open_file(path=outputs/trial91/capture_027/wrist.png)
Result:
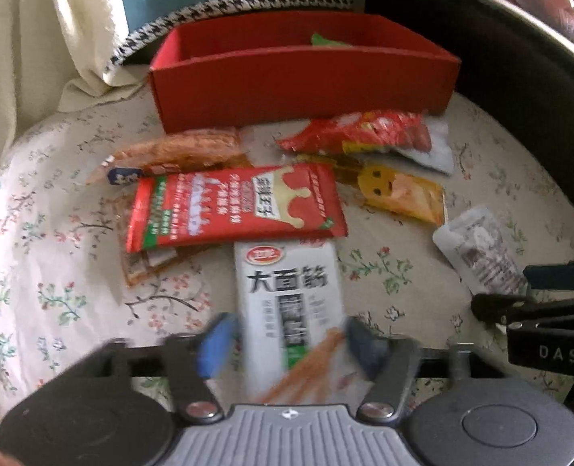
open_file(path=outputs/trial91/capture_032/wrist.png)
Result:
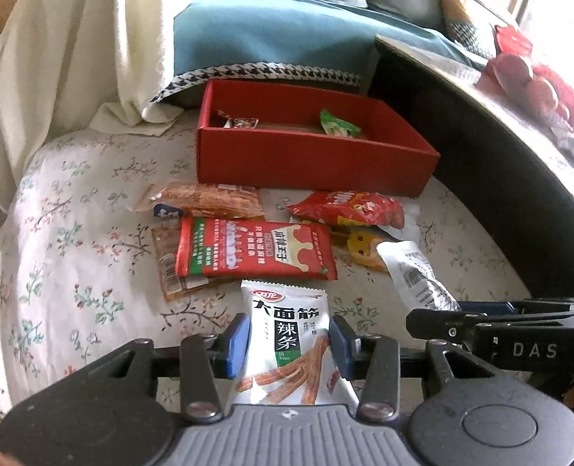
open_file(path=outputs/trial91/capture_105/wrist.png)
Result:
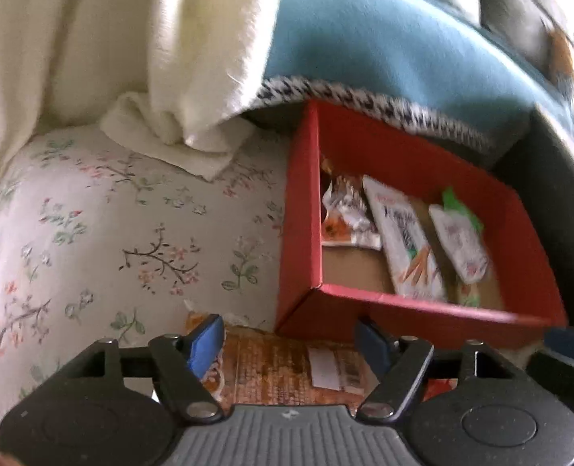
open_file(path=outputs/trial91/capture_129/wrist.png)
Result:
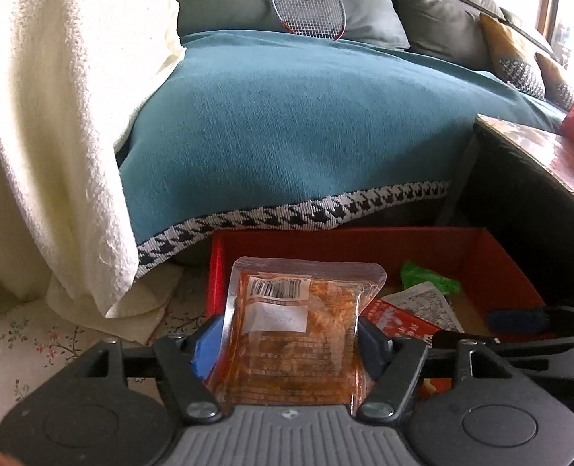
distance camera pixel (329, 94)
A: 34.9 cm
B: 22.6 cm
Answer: B
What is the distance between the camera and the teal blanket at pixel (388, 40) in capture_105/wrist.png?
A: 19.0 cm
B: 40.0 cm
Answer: A
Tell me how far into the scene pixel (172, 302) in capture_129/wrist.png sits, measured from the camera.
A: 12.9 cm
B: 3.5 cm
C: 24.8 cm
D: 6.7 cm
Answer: C
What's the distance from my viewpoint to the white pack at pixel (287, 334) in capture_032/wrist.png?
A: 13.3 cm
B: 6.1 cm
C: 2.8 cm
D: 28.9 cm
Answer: A
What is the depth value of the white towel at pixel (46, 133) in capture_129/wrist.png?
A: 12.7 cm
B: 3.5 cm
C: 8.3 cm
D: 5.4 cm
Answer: A
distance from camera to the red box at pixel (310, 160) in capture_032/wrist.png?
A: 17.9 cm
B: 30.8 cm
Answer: B
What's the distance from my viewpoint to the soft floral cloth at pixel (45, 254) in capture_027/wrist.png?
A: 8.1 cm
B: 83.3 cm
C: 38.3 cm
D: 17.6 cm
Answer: D
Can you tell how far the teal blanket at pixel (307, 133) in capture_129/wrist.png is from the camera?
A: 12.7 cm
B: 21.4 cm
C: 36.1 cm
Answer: B
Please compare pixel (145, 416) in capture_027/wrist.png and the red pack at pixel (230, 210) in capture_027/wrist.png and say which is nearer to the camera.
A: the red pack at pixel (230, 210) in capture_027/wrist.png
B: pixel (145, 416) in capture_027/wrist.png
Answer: B
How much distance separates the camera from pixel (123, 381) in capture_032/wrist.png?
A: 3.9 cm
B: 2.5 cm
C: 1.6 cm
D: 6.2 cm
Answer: D
